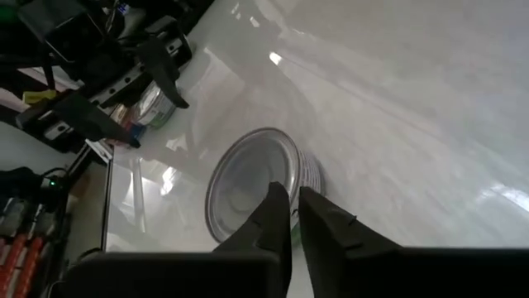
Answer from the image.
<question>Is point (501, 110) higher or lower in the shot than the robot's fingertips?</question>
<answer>higher</answer>
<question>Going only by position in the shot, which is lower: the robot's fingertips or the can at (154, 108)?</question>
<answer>the robot's fingertips</answer>
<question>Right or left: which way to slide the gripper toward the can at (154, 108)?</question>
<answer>left</answer>
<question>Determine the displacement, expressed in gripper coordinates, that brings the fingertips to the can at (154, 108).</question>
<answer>left 19.0cm; down 2.9cm; forward 31.8cm</answer>
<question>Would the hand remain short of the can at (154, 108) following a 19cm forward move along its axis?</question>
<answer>yes</answer>
